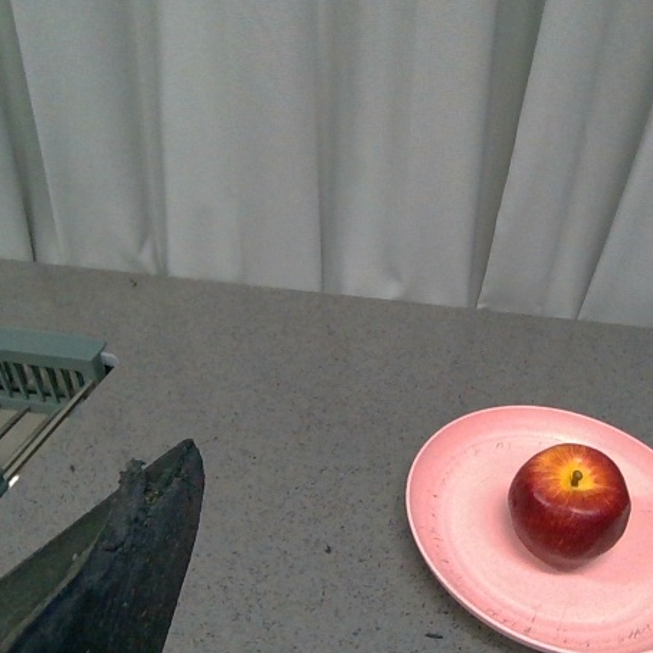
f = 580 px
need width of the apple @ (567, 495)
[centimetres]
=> 8.1 centimetres
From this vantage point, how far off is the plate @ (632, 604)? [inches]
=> 15.3 inches
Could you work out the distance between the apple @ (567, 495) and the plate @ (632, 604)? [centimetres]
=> 9.2 centimetres
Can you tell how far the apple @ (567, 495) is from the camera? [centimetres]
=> 37.8 centimetres
